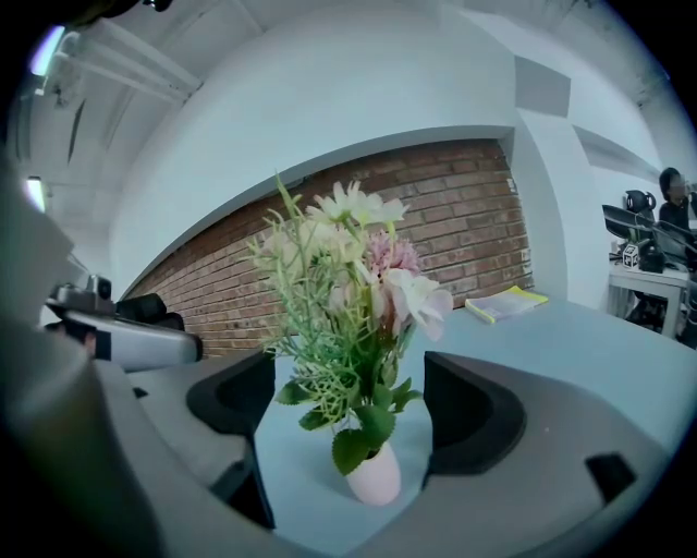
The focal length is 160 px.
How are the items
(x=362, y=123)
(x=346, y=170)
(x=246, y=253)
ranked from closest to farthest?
(x=362, y=123) → (x=346, y=170) → (x=246, y=253)

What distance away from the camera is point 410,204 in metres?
0.589

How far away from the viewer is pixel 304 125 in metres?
0.493

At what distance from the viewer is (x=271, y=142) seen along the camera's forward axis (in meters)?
0.525

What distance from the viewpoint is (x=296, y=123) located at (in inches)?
19.59

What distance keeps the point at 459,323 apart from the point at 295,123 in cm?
95.3

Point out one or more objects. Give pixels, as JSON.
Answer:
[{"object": "flowers", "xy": [350, 273]}, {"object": "vase", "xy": [375, 477]}]

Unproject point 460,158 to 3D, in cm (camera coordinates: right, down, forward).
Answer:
(47.1, -47.6, 51.7)

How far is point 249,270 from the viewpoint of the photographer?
0.761 metres

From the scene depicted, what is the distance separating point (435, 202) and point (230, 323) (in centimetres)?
120.4

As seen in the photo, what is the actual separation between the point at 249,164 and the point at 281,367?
2.593 ft

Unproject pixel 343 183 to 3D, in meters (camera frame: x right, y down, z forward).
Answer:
(-0.011, -0.370, 0.627)

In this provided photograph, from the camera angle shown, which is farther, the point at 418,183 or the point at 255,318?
the point at 255,318

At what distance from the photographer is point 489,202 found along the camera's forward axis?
51.5 centimetres

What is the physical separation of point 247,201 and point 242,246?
236mm

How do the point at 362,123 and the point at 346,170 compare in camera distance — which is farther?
the point at 346,170

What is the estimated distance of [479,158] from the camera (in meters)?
0.497

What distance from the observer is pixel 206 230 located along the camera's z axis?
0.806 metres
